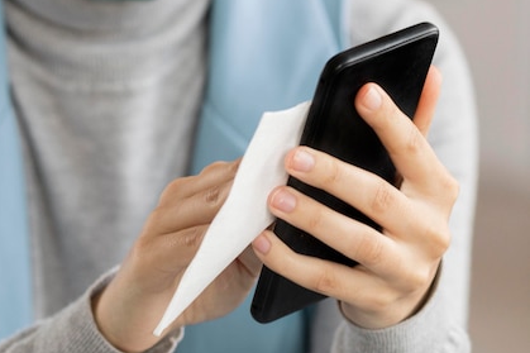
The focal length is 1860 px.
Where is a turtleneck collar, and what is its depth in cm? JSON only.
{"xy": [90, 9], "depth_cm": 110.5}
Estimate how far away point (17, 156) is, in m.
1.110
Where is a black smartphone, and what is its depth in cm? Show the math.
Location: (347, 144)
Opposite edges: (266, 322), (412, 25)
Apparent size = √((412 − 266)² + (322 − 25)²) = 331 px
Physical size ≈ 15.2 cm
Distance from the camera = focal length × physical size ÷ apparent size = 1860 × 15.2 ÷ 331 = 85.4 cm
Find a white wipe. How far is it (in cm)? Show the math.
Location: (239, 206)
Opposite edges: (161, 333), (302, 103)
Apparent size = √((302 − 161)² + (333 − 103)²) = 270 px
Physical size ≈ 12.1 cm
Distance from the camera = focal length × physical size ÷ apparent size = 1860 × 12.1 ÷ 270 = 83.4 cm
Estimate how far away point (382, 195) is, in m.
0.844
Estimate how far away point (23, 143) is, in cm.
113.2
